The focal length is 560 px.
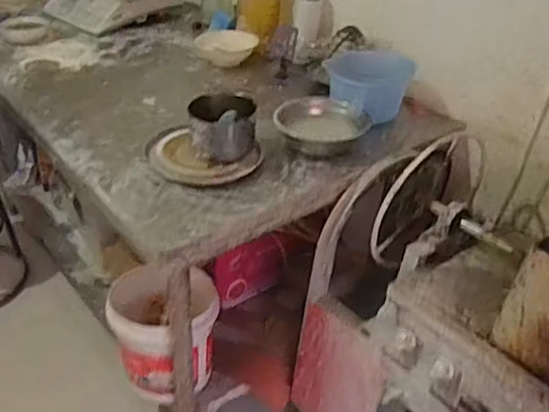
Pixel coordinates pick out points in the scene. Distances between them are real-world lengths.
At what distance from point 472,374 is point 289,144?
0.565 m

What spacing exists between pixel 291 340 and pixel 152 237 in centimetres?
72.8

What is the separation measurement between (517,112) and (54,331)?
1508 millimetres

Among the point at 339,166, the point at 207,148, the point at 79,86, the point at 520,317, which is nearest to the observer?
the point at 520,317

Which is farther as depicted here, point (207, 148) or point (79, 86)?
point (79, 86)

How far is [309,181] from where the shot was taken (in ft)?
3.737

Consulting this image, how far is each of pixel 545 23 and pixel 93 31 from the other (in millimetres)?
1270

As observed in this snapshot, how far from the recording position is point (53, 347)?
1.789 meters

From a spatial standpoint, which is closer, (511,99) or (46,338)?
(511,99)

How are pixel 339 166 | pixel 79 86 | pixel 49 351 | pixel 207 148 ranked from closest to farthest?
pixel 207 148, pixel 339 166, pixel 79 86, pixel 49 351

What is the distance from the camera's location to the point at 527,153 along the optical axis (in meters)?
1.266

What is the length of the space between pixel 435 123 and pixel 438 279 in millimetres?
419

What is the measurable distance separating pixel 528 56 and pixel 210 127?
0.683 metres

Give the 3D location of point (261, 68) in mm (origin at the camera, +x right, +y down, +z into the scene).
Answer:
(-44, -376, 1611)

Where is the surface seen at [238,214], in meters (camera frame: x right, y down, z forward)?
(-0.068, 0.016, 1.023)

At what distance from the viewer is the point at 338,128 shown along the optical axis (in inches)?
48.63

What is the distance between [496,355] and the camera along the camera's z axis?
0.974 m

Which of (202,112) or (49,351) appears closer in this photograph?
(202,112)

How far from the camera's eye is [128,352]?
1312mm

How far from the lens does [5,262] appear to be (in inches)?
76.98

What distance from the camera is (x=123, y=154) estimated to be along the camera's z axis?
117.9 centimetres

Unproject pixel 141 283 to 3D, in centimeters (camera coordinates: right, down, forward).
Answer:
(-34.0, 19.8, 138.9)

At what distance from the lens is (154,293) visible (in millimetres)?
1416
